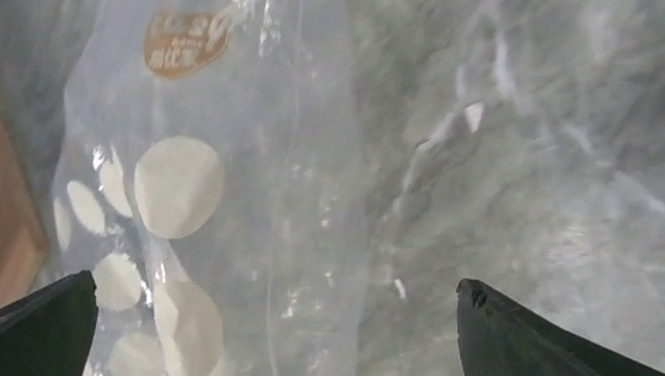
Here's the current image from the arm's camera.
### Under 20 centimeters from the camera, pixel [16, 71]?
No.

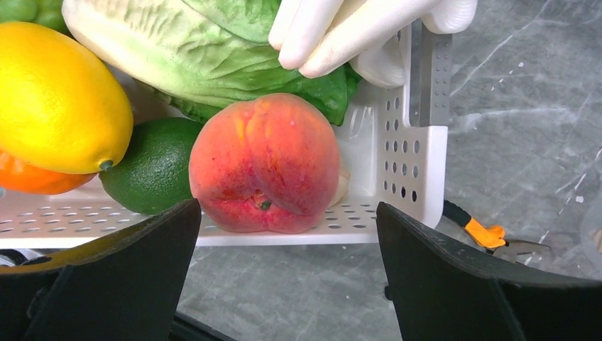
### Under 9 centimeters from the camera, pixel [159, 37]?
No.

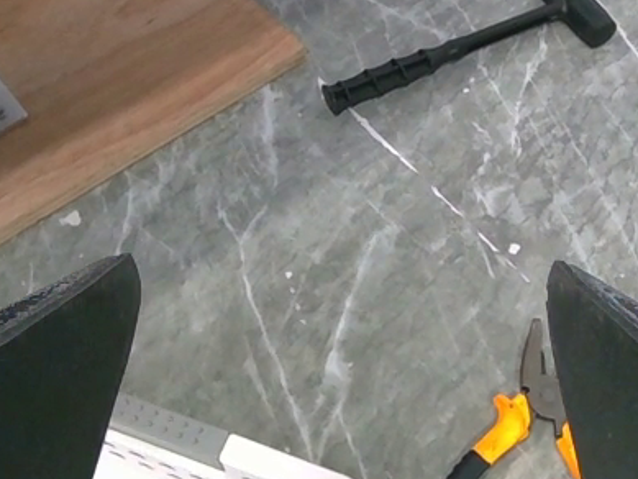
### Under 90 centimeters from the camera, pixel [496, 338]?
Yes.

